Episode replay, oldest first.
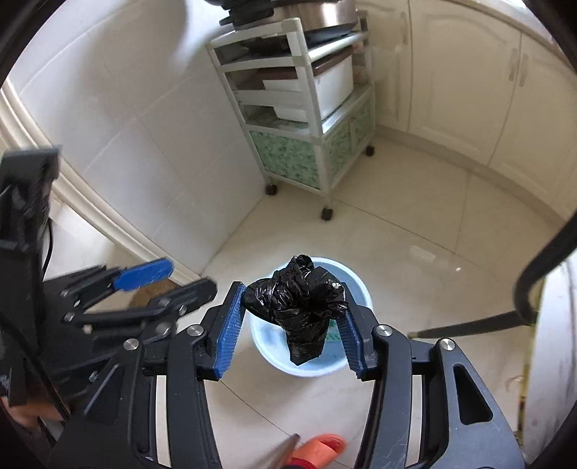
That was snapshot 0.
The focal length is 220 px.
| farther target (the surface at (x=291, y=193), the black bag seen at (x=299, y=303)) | the surface at (x=291, y=193) |
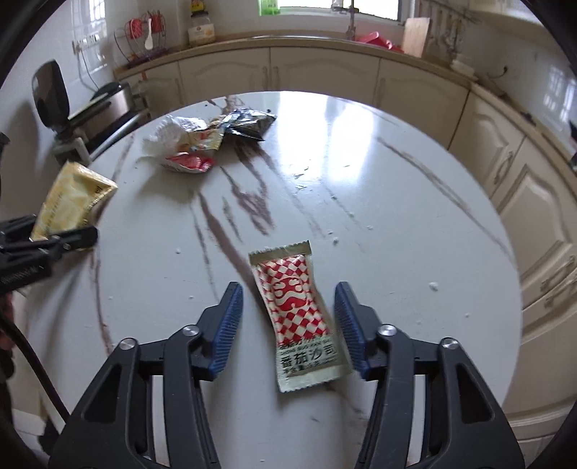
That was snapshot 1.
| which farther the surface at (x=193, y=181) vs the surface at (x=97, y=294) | the surface at (x=193, y=181) |
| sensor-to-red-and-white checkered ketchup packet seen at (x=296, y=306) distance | 12 centimetres |
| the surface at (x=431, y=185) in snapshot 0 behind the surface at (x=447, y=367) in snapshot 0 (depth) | 76 centimetres |
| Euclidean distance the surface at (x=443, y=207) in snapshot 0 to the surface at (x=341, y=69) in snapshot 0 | 65 centimetres |
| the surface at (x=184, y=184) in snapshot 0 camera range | 64 centimetres |
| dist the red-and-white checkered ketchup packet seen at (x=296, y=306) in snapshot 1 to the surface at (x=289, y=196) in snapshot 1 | 10 centimetres |
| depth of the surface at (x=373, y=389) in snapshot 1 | 10 centimetres |
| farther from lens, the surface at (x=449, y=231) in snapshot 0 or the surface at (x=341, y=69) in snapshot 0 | the surface at (x=449, y=231) in snapshot 0 |
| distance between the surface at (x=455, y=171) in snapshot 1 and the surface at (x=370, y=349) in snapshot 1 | 26 centimetres |
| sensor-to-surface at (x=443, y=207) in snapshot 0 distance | 74 centimetres |
